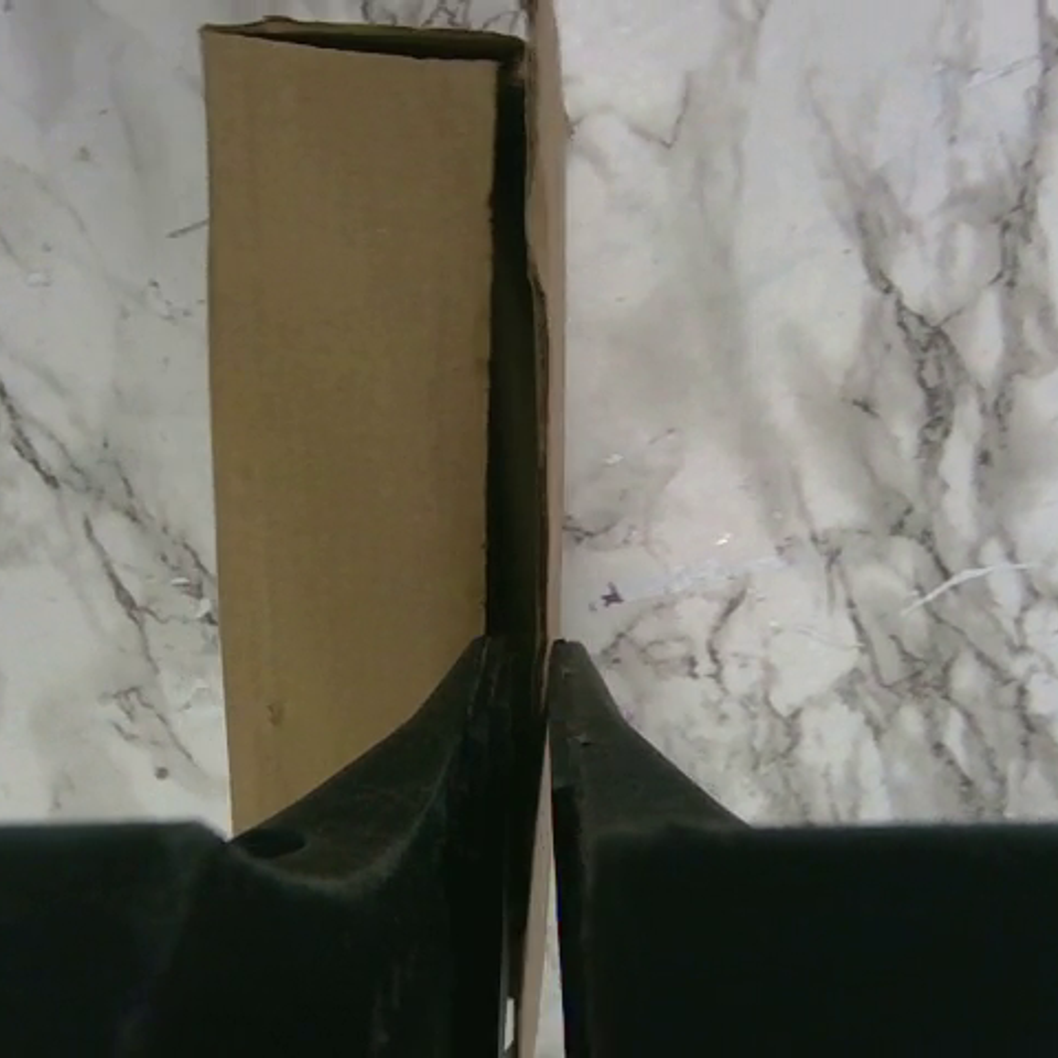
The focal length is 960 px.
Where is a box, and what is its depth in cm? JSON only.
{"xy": [389, 131], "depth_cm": 14.5}
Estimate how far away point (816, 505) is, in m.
0.26
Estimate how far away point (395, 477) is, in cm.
15.8
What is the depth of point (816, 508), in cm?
25.8
